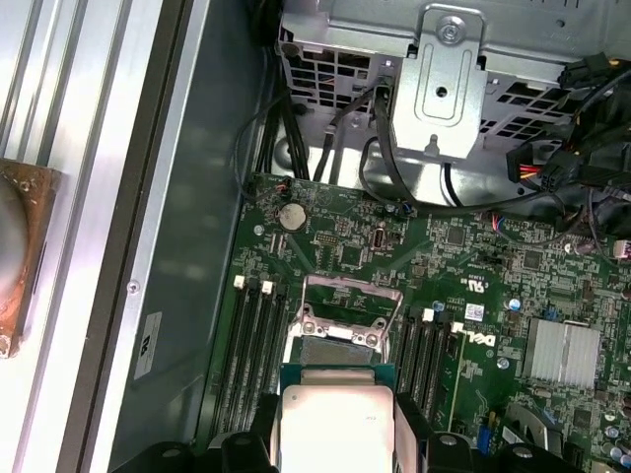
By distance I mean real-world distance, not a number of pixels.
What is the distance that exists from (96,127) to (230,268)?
175 millimetres

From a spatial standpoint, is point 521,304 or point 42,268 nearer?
point 521,304

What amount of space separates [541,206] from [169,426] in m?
0.310

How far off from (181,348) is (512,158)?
240 millimetres

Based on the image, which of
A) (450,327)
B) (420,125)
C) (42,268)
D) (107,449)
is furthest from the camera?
(42,268)

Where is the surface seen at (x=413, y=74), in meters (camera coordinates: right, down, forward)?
(0.055, -0.094, 0.218)

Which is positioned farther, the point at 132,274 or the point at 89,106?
the point at 89,106

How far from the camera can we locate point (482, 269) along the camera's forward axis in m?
0.289

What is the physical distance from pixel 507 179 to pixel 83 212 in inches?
13.72

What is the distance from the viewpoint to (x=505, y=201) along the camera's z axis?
279 mm

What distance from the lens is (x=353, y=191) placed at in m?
0.297

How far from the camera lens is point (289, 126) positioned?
312 mm

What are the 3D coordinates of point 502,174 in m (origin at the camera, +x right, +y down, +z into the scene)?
(0.147, -0.053, 0.307)

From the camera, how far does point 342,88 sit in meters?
0.274

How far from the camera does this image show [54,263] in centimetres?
32.3

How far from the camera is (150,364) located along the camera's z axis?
0.621ft

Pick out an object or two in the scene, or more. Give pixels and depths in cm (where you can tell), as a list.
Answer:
- drive cage (444, 89): 21.7 cm
- cpu cover (345, 282)

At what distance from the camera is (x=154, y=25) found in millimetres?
338
